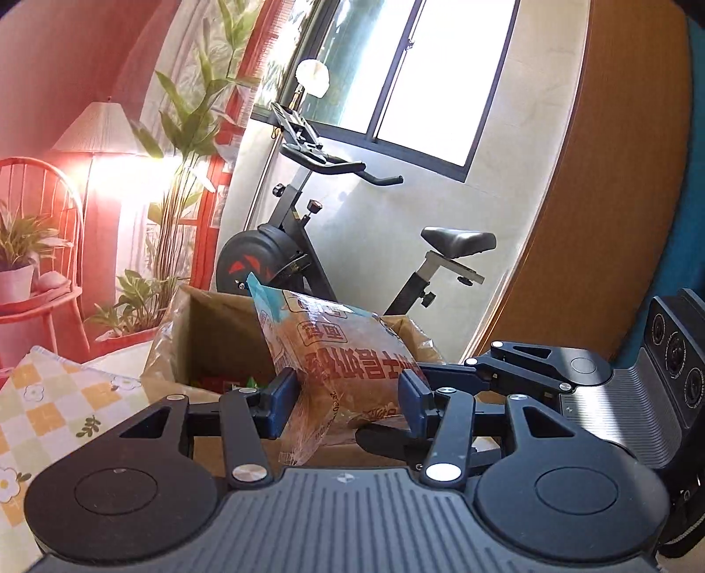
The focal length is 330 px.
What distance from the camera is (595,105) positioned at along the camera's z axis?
448 mm

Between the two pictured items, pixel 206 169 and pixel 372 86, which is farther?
pixel 372 86

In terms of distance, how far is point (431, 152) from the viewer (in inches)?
52.90

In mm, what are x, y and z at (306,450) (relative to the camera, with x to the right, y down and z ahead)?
(-18, 69, 137)

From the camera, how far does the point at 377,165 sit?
1307 millimetres

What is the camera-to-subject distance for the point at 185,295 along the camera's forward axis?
1.119ft

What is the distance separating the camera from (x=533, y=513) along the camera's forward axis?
43 millimetres

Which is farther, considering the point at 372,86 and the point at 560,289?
the point at 372,86

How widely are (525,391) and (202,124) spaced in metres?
0.967

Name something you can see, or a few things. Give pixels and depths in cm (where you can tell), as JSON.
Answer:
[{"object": "clear bread packet", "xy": [348, 357]}, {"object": "exercise bike", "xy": [290, 229], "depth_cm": 123.4}, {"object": "open cardboard box", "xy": [212, 340], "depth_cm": 37.6}, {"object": "flowered checked cloth", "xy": [57, 406]}]

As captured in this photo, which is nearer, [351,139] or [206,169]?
[206,169]

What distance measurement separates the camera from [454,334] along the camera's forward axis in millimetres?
1315

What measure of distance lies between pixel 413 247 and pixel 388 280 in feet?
0.593

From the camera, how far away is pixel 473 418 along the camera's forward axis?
8.5cm

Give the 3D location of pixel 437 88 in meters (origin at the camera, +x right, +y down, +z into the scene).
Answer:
(0.417, -0.959, 1.248)

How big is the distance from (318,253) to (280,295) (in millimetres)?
1399

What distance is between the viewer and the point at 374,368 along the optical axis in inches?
6.00

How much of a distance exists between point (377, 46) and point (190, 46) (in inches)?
45.21
